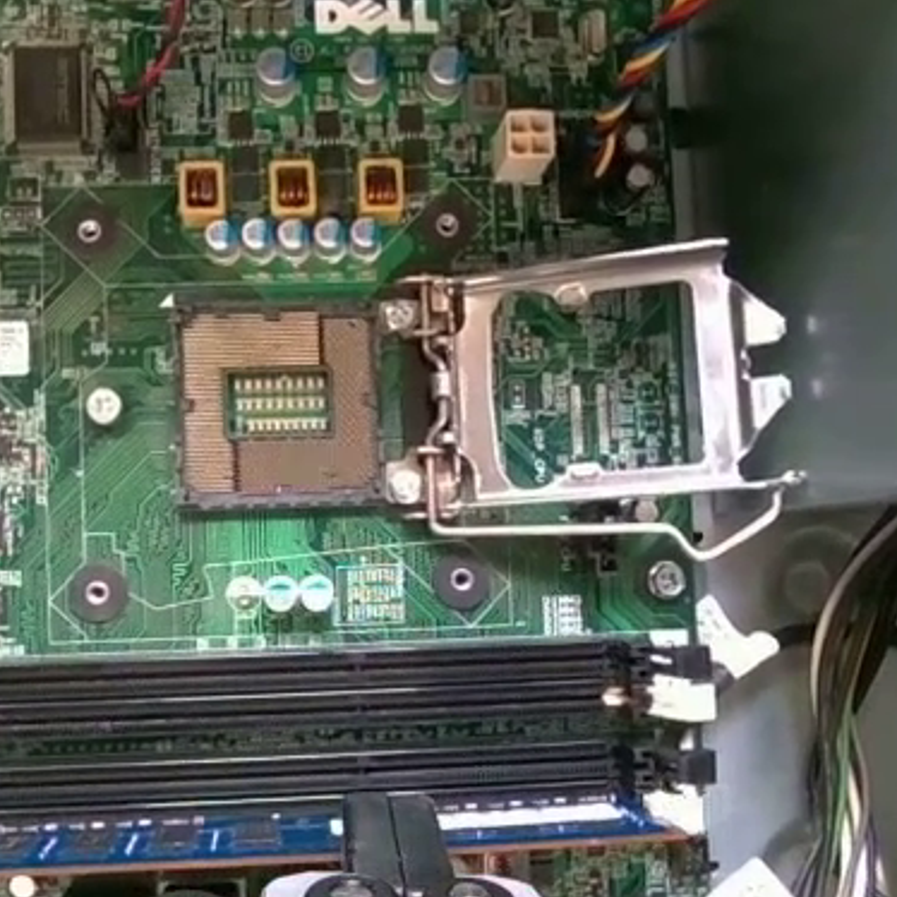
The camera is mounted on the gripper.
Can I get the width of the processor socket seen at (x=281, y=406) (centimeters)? Approximately 4.0 centimeters.
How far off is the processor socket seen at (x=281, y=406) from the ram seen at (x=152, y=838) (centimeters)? 8.9 centimeters or so.
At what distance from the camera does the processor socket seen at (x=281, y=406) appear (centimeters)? Estimated at 19.7 centimeters.
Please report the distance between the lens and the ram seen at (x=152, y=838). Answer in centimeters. 17.8 centimeters.
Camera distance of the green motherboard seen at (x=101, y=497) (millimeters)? Roughly 195 millimeters from the viewpoint.
